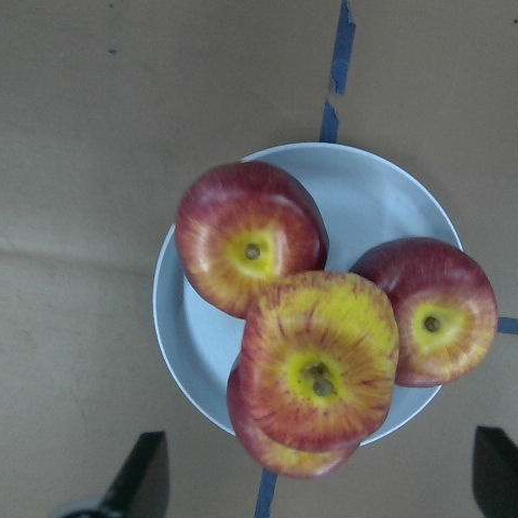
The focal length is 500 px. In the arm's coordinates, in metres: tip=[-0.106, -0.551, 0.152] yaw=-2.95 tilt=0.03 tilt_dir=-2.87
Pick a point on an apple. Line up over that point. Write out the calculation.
Apple: pixel (250, 229)
Going straight down, the gripper lands at: (311, 411)
Offset right in the picture ≈ -0.021 m
Offset up in the picture ≈ 0.064 m
Picture right, in the arm's axes = (cos(yaw), sin(yaw)) = (cos(-2.95), sin(-2.95)) = (-0.982, -0.190)
Picture up, in the arm's axes = (-sin(yaw), cos(yaw)) = (0.190, -0.982)
Move = offset right × picture right + offset up × picture up = -0.021 × (-0.982, -0.190) + 0.064 × (0.190, -0.982) = (0.033, -0.059) m
Goal = tip + move = (-0.106, -0.551) + (0.033, -0.059) = (-0.073, -0.610) m
Length of the move = √(0.033² + (-0.059)²) = 0.068 m
Lined up before moving (within 0.02 m)? 0.068 ≥ 0.02, so no
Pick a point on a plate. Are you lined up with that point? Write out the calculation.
Plate: pixel (370, 202)
Going straight down, the gripper lands at: (311, 411)
Offset right in the picture ≈ 0.046 m
Offset up in the picture ≈ 0.075 m
Picture right, in the arm's axes = (cos(yaw), sin(yaw)) = (cos(-2.95), sin(-2.95)) = (-0.982, -0.190)
Picture up, in the arm's axes = (-sin(yaw), cos(yaw)) = (0.190, -0.982)
Move = offset right × picture right + offset up × picture up = 0.046 × (-0.982, -0.190) + 0.075 × (0.190, -0.982) = (-0.031, -0.082) m
Goal = tip + move = (-0.106, -0.551) + (-0.031, -0.082) = (-0.137, -0.633) m
Length of the move = √((-0.031)² + (-0.082)²) = 0.088 m
Lined up (within 0.02 m)? 0.088 ≥ 0.02, so no
